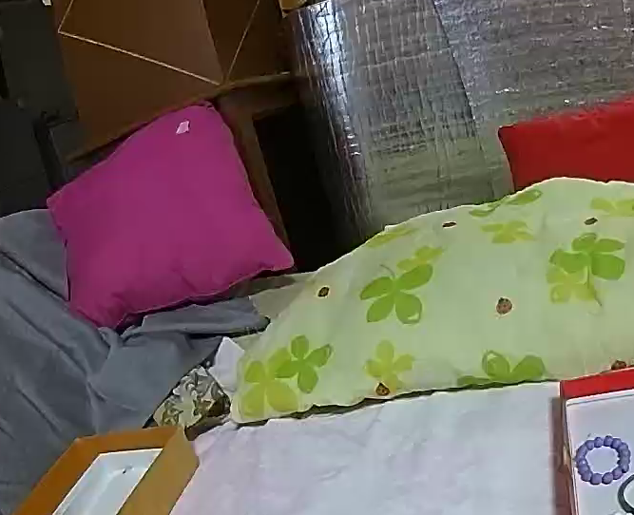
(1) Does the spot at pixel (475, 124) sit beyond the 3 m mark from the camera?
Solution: Nope
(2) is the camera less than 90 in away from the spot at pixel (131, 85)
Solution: Yep
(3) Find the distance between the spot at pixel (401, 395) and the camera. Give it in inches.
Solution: 26.9 in
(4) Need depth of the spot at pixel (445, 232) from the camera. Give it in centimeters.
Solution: 77.4 cm
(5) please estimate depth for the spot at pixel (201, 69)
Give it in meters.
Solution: 1.085 m
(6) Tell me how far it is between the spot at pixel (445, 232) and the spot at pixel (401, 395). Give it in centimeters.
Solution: 23.2 cm
